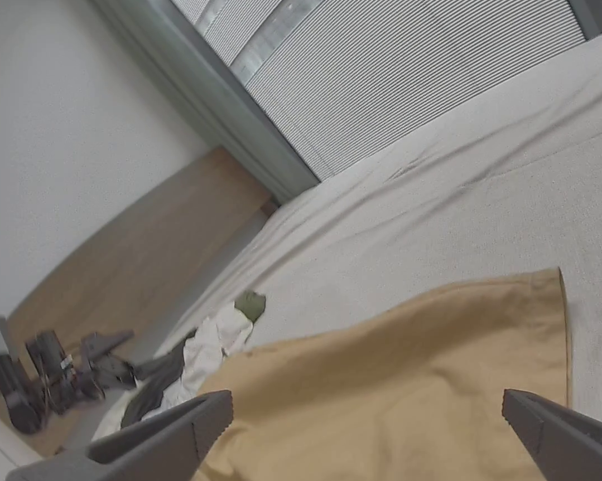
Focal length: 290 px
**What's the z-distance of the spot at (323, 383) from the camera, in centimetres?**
24.6 centimetres

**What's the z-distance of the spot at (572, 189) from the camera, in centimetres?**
20.9 centimetres

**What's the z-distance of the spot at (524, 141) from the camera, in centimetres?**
34.2 centimetres

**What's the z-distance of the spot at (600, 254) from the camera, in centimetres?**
14.4 centimetres

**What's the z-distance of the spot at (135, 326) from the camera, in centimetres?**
100.6 centimetres

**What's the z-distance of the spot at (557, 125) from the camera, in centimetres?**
30.6 centimetres

